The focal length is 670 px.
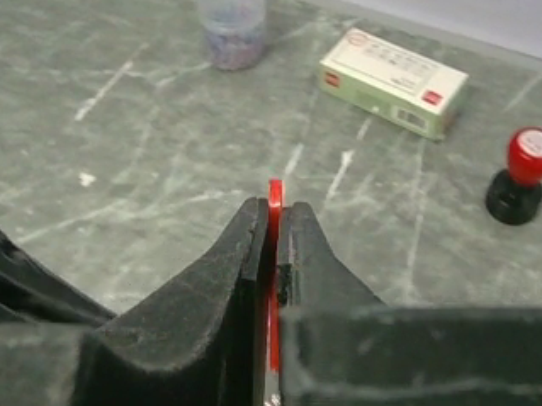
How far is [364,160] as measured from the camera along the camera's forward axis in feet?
1.759

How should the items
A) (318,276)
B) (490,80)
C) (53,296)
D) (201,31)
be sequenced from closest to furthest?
(318,276) < (53,296) < (490,80) < (201,31)

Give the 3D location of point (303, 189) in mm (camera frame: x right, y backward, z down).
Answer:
(25, -522, -11)

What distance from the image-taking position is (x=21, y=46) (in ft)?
2.044

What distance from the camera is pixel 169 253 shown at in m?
0.495

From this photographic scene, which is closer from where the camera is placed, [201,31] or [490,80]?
[490,80]

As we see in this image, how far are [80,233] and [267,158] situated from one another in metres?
0.153

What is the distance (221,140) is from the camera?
553mm

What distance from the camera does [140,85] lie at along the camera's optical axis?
23.25 inches

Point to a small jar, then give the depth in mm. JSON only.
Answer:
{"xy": [233, 24], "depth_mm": 561}

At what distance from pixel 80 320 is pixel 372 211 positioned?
1.035 feet

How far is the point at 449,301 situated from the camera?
0.466 metres

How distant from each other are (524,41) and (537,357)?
2.098ft

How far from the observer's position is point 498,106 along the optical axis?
563 mm

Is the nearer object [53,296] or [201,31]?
[53,296]

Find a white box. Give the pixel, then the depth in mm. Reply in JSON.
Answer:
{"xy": [395, 82], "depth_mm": 531}

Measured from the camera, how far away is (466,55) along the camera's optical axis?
1.975 ft

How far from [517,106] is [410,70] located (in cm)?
10.5

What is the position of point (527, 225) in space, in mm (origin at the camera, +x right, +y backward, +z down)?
(193, -496, 16)
